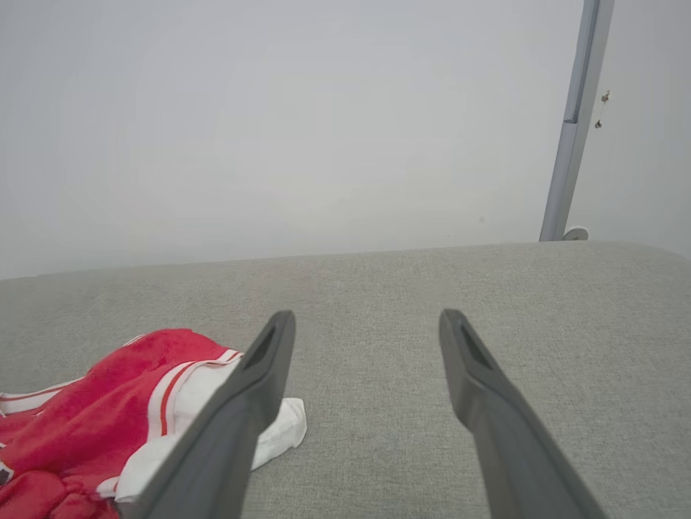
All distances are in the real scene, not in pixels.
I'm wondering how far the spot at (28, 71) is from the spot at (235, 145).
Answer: roughly 12.1 inches
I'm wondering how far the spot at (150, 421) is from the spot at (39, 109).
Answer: roughly 22.2 inches
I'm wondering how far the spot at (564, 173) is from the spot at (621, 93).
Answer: roughly 5.6 inches
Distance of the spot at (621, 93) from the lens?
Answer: roughly 21.2 inches
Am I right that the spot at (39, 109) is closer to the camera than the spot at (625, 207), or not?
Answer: yes
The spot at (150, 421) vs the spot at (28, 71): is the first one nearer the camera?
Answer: yes
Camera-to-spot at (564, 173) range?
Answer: roughly 23.7 inches
